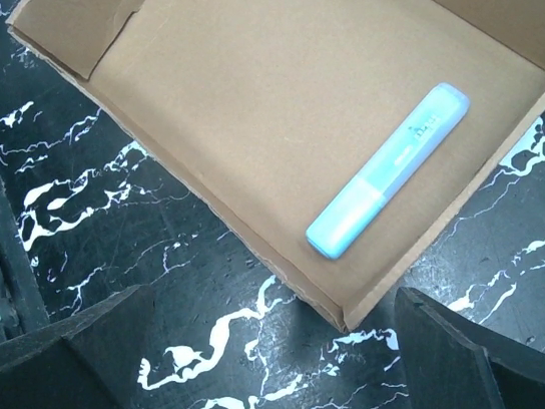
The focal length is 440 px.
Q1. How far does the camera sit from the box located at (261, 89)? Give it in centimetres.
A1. 27.7 centimetres

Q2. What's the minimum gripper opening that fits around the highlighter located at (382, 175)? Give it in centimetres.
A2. 2.3 centimetres

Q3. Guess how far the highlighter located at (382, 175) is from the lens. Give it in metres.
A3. 0.239 metres

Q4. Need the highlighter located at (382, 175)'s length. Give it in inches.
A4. 4.7 inches

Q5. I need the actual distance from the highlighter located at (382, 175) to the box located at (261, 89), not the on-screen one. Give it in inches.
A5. 3.9 inches

